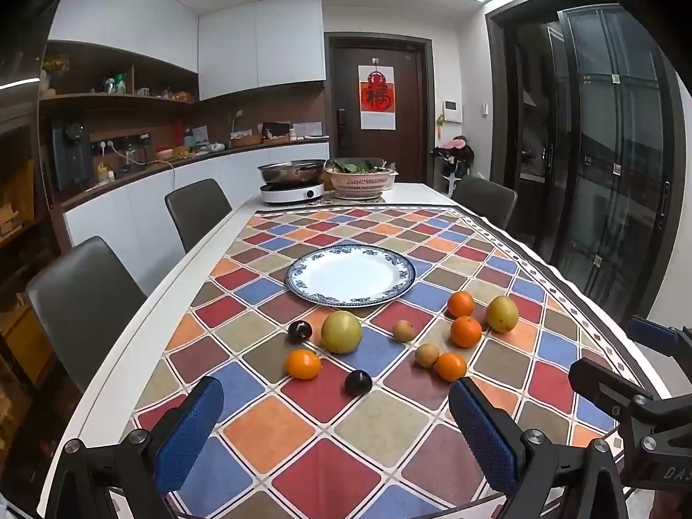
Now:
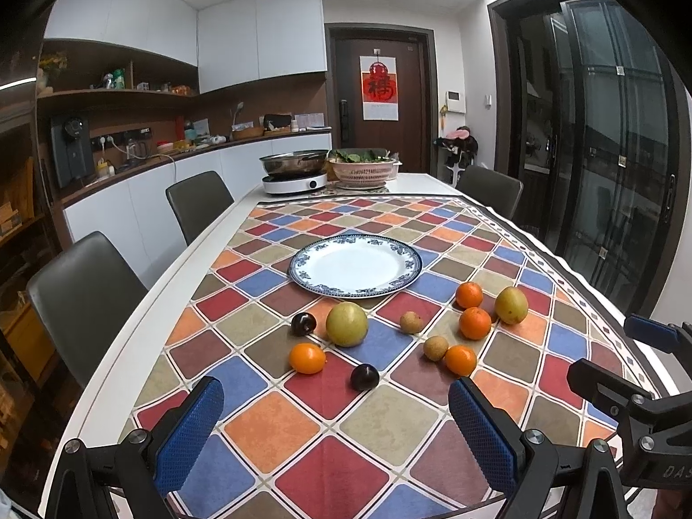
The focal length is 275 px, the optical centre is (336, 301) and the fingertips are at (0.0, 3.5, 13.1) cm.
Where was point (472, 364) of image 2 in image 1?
[462, 370]
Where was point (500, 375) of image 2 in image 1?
[489, 381]
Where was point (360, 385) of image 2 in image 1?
[354, 391]
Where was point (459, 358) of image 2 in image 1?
[450, 365]
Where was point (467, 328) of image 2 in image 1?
[458, 336]
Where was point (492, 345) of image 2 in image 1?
[482, 353]
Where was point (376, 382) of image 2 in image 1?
[370, 388]
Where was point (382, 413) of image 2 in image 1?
[375, 417]
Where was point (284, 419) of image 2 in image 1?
[280, 422]
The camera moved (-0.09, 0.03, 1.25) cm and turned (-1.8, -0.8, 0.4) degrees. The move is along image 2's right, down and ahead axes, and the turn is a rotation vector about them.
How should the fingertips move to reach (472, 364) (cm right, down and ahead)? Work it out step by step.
Match in image 1: (462, 370)
Lens distortion: too large to triangulate
Depth ≈ 24.8 cm
Right of the camera ≈ 13.8 cm
Down from the camera ≈ 6.3 cm
From the fingertips = (right, down, depth) − fingertips = (13.8, 6.3, 24.8) − (0.0, 3.5, 13.1) = (13.8, 2.8, 11.7) cm
Between the fingers? no
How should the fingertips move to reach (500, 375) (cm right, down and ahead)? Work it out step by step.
Match in image 1: (489, 381)
Lens distortion: too large to triangulate
Depth ≈ 25.3 cm
Right of the camera ≈ 17.9 cm
Down from the camera ≈ 8.1 cm
From the fingertips = (right, down, depth) − fingertips = (17.9, 8.1, 25.3) − (0.0, 3.5, 13.1) = (17.9, 4.6, 12.2) cm
Between the fingers? no
